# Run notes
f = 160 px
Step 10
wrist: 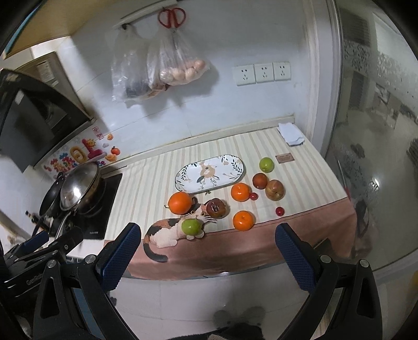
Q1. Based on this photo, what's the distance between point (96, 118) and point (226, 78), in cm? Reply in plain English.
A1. A string stretched from point (96, 118) to point (226, 78) would measure 63.3 cm.

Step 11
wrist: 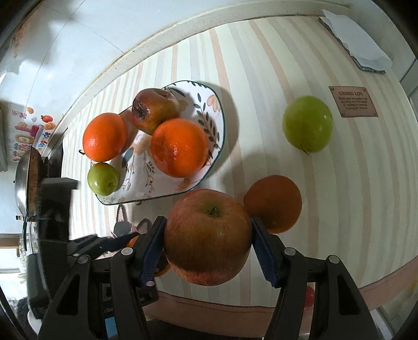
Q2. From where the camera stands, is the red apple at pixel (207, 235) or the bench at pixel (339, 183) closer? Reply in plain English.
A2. Of the red apple at pixel (207, 235) and the bench at pixel (339, 183), the camera is closer to the red apple.

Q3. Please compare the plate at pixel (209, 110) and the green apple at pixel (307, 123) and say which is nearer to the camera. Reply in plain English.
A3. Of the two, the plate at pixel (209, 110) and the green apple at pixel (307, 123), the one nearest the camera is the green apple.

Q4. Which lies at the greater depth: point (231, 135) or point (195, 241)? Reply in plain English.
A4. When point (231, 135) and point (195, 241) are compared by camera distance, the farther is point (231, 135).

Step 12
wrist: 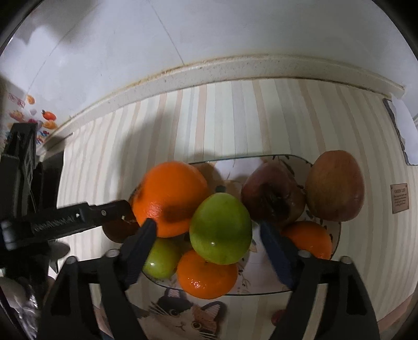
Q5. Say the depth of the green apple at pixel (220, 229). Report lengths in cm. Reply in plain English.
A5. Relative to the camera, the green apple at pixel (220, 229) sits at a depth of 11.1 cm.

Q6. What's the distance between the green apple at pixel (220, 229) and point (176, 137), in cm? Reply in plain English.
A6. The Euclidean distance from the green apple at pixel (220, 229) to point (176, 137) measures 17.3 cm.

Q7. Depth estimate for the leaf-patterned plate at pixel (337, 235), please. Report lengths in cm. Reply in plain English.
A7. The distance between the lens and the leaf-patterned plate at pixel (337, 235) is 12.7 cm.

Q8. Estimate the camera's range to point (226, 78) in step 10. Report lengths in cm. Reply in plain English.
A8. As far as I can tell, point (226, 78) in step 10 is 56.8 cm from the camera.

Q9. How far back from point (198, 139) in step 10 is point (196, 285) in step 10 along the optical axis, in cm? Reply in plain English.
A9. The extra depth of point (196, 285) in step 10 over point (198, 139) in step 10 is 22.0 cm.

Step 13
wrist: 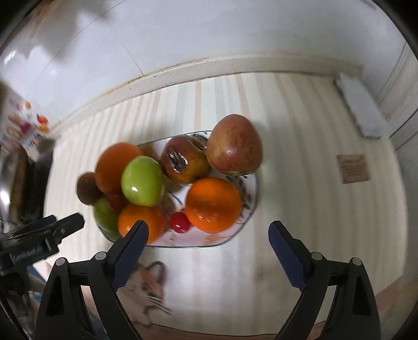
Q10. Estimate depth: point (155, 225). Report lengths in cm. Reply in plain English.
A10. The estimated depth of point (155, 225) from the camera is 18.0 cm.

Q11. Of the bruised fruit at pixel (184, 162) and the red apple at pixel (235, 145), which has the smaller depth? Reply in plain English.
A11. Checking the bruised fruit at pixel (184, 162) against the red apple at pixel (235, 145), the one with less depth is the red apple.

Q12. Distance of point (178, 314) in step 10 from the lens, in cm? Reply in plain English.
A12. The picture puts point (178, 314) in step 10 at a depth of 86.5 cm.

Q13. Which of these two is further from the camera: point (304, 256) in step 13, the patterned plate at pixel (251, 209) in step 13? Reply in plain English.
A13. Of point (304, 256) in step 13 and the patterned plate at pixel (251, 209) in step 13, the more remote from the camera is the patterned plate at pixel (251, 209) in step 13.

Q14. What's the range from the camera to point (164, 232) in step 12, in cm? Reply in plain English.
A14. Along the camera's viewing axis, point (164, 232) in step 12 is 14.3 cm out.

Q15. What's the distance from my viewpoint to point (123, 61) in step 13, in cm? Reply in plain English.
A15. The estimated depth of point (123, 61) in step 13 from the camera is 23.5 cm.

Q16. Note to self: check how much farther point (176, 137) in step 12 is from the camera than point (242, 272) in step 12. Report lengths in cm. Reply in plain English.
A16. Depth-wise, point (176, 137) in step 12 exceeds point (242, 272) in step 12 by 8.0 cm.

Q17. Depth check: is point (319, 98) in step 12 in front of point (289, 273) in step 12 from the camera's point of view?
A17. No.

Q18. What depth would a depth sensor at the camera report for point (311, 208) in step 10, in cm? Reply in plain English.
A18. The z-distance from the camera to point (311, 208) in step 10 is 43.7 cm.

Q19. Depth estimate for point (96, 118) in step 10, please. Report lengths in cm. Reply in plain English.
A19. In camera coordinates, point (96, 118) in step 10 has a depth of 61.8 cm.

